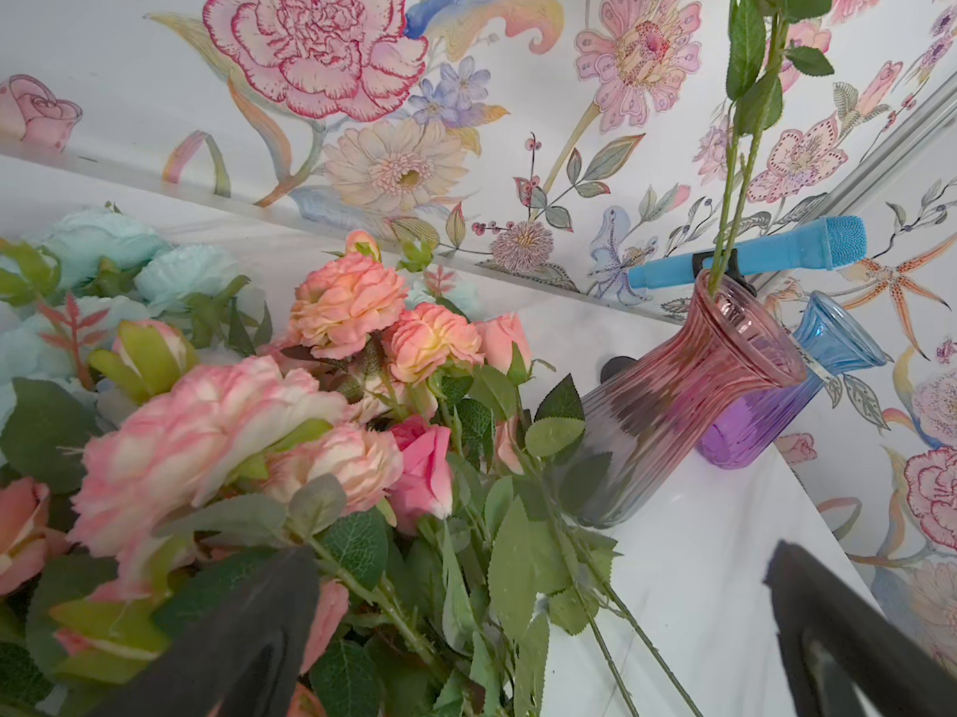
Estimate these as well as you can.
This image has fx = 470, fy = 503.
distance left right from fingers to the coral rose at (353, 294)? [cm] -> Left: 10.9 cm
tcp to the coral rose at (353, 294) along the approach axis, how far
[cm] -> 18.0 cm
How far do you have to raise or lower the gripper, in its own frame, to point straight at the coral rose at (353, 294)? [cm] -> Down: 2.6 cm
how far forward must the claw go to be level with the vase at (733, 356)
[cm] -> 19.7 cm
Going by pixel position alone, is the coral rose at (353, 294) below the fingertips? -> No
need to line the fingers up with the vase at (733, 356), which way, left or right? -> Right
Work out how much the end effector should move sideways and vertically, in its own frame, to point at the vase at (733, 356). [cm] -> Right: 12.3 cm, then down: 7.5 cm
